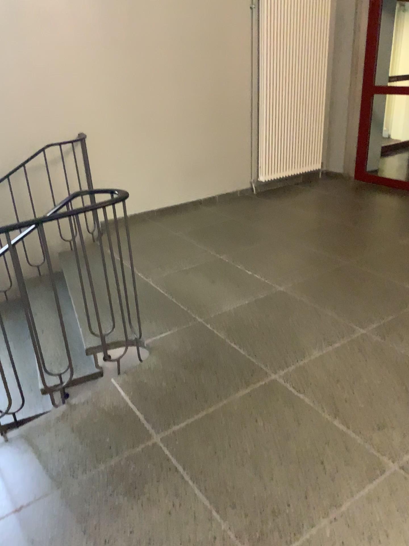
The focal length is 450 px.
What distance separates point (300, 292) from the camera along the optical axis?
3.06 metres

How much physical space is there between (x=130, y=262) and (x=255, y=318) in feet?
2.86

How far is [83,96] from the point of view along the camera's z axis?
4.03 metres

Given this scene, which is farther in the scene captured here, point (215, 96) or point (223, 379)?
point (215, 96)

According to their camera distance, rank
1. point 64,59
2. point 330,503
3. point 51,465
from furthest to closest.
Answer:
point 64,59
point 51,465
point 330,503

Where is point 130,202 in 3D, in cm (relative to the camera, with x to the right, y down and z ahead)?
(-76, -66, 464)

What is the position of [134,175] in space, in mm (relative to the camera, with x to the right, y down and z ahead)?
(-696, -923, 4531)

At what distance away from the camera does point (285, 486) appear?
1.70 metres

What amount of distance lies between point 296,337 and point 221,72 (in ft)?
10.7

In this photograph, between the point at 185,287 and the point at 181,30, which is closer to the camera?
the point at 185,287

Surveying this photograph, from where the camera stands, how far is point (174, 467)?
5.90 feet

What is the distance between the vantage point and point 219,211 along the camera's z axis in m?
4.79

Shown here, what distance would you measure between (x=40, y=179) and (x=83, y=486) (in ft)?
9.61

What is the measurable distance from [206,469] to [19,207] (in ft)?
9.60

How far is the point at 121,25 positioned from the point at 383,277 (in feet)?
10.2

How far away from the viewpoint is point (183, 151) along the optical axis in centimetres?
478

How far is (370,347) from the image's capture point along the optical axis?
2.46m

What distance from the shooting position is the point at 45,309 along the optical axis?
3.37 meters

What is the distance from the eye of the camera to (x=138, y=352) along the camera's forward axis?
2598 mm

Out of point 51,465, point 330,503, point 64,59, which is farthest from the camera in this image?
point 64,59

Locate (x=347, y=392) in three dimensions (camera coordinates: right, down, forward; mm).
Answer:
(682, 595, 2145)

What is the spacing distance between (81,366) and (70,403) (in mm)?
454

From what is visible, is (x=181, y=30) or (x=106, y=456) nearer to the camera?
(x=106, y=456)
